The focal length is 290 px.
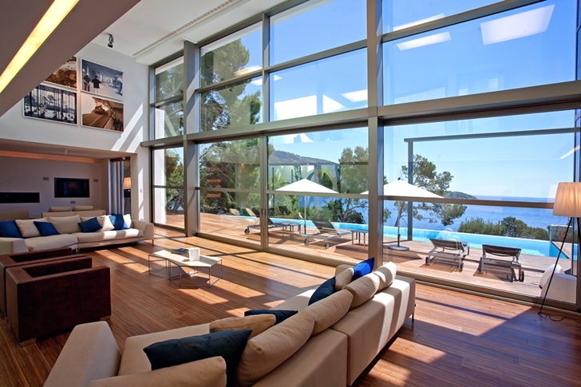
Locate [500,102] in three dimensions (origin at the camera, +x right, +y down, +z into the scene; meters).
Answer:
(2.76, -1.19, 3.85)

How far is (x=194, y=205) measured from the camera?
8.60 m

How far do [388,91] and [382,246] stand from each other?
270cm

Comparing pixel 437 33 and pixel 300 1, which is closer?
pixel 437 33

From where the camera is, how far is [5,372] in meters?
2.43

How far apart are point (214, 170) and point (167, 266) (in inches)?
132

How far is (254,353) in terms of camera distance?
1.48 metres

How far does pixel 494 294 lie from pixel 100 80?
34.4 ft

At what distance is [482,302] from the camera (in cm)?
401

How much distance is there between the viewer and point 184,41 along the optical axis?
26.5ft

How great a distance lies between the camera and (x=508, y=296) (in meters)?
4.10

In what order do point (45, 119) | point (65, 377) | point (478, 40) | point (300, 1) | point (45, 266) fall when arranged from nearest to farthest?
1. point (65, 377)
2. point (45, 266)
3. point (478, 40)
4. point (300, 1)
5. point (45, 119)

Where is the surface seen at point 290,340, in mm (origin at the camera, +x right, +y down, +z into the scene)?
(-2, 826, 1649)

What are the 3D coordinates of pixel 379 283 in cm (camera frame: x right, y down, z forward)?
(83, 84, 274)

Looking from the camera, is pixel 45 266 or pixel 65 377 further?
pixel 45 266

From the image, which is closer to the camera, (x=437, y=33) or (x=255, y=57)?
(x=437, y=33)

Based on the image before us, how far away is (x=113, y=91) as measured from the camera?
8.75 meters

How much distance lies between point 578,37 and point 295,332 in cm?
486

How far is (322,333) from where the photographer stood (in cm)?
198

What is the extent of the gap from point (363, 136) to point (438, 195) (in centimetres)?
163

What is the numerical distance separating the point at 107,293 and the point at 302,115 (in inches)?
180

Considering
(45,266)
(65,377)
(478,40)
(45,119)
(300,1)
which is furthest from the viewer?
(45,119)

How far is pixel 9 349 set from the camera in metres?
2.77
